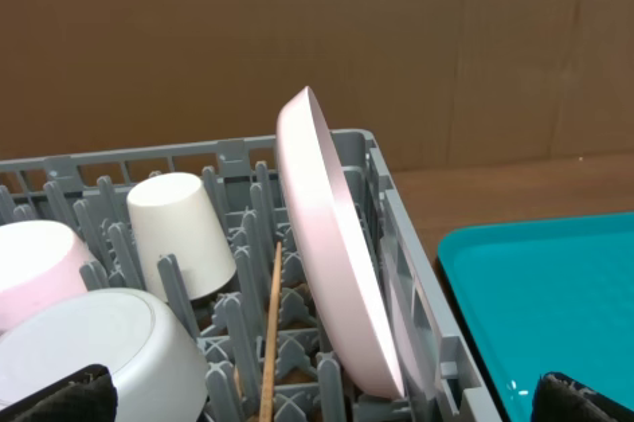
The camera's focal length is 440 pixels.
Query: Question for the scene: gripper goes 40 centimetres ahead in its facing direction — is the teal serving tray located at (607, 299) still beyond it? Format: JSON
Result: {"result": false}
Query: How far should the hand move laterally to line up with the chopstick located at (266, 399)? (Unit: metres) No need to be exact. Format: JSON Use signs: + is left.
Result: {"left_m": 0.03}
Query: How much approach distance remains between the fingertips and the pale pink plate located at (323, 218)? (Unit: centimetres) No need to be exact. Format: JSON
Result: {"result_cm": 9}
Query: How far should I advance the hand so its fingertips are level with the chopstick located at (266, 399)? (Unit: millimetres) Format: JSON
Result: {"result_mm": 118}
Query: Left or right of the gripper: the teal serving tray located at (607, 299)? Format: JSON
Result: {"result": "right"}
